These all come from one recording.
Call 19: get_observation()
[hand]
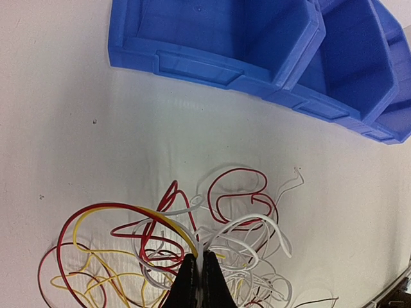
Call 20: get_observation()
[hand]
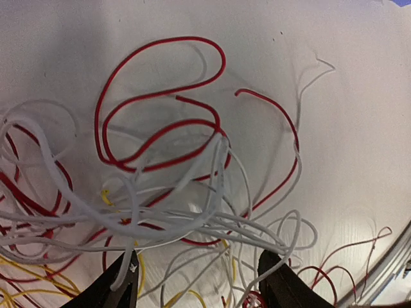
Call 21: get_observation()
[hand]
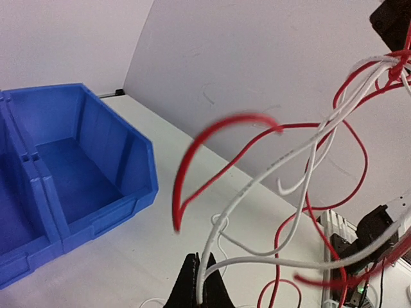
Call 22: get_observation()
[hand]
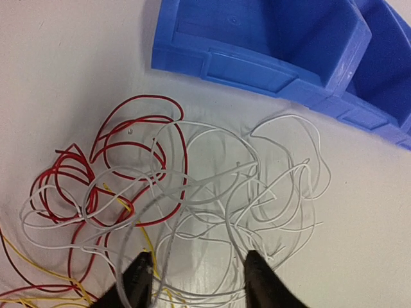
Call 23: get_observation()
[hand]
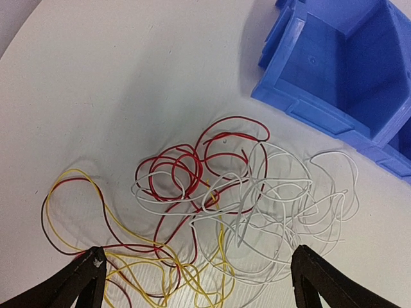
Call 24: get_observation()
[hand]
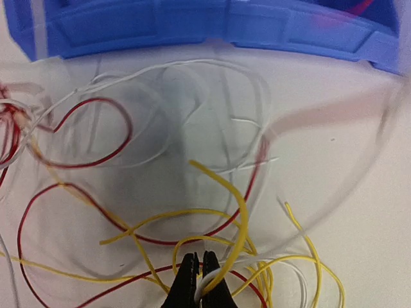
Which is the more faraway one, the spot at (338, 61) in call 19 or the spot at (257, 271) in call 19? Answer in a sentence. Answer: As for the spot at (338, 61) in call 19 and the spot at (257, 271) in call 19, the farther away is the spot at (338, 61) in call 19.
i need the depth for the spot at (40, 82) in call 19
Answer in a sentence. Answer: From the lens, the spot at (40, 82) in call 19 is about 17.2 centimeters away.
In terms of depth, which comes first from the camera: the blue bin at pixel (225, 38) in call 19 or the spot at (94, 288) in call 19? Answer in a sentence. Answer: For the blue bin at pixel (225, 38) in call 19 versus the spot at (94, 288) in call 19, closer to the camera is the spot at (94, 288) in call 19.
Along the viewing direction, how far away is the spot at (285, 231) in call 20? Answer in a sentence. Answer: The camera sees the spot at (285, 231) in call 20 at a depth of 14.1 centimeters.
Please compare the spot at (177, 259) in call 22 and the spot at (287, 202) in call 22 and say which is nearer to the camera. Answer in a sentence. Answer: Of the spot at (177, 259) in call 22 and the spot at (287, 202) in call 22, the shallower in depth is the spot at (177, 259) in call 22.
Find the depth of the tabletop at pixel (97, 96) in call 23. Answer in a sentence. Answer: In camera coordinates, the tabletop at pixel (97, 96) in call 23 has a depth of 21.7 centimeters.
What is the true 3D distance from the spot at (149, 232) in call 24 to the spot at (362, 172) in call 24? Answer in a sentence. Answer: A straight line from the spot at (149, 232) in call 24 to the spot at (362, 172) in call 24 would be 15.0 centimeters long.
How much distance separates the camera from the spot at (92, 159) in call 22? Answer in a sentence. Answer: The camera is separated from the spot at (92, 159) in call 22 by 15.4 centimeters.
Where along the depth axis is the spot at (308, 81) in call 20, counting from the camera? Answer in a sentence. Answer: The depth at the spot at (308, 81) in call 20 is 13.6 centimeters.
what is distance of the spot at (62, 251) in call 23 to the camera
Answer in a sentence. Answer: The spot at (62, 251) in call 23 has a depth from the camera of 17.9 centimeters.
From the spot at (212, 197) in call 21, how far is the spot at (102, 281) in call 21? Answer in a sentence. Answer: Going straight from the spot at (212, 197) in call 21 to the spot at (102, 281) in call 21 covers 25.8 centimeters.
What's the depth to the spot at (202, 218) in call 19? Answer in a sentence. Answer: The spot at (202, 218) in call 19 appears at a camera distance of 20.8 centimeters.
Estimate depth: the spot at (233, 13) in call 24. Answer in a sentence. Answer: Seen from the camera, the spot at (233, 13) in call 24 lies at a depth of 11.2 centimeters.
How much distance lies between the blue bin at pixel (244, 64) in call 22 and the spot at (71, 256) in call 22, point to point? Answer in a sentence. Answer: The Euclidean distance from the blue bin at pixel (244, 64) in call 22 to the spot at (71, 256) in call 22 measures 19.3 centimeters.
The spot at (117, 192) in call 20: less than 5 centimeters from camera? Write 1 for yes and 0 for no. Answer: 0
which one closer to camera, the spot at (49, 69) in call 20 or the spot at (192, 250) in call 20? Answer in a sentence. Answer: Looking at the spot at (49, 69) in call 20 and the spot at (192, 250) in call 20, the camera sits closer to the spot at (49, 69) in call 20.
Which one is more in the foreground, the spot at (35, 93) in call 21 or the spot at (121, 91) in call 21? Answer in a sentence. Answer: Between the spot at (121, 91) in call 21 and the spot at (35, 93) in call 21, the nearer to the camera turns out to be the spot at (35, 93) in call 21.
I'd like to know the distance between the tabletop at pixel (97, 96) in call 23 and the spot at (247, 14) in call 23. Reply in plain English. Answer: Straight-line distance, the tabletop at pixel (97, 96) in call 23 to the spot at (247, 14) in call 23: 23.4 centimeters.
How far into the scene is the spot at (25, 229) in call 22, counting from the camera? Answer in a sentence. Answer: The depth at the spot at (25, 229) in call 22 is 12.4 centimeters.
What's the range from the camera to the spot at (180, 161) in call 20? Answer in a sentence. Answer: From where the picture was taken, the spot at (180, 161) in call 20 is about 11.4 centimeters away.
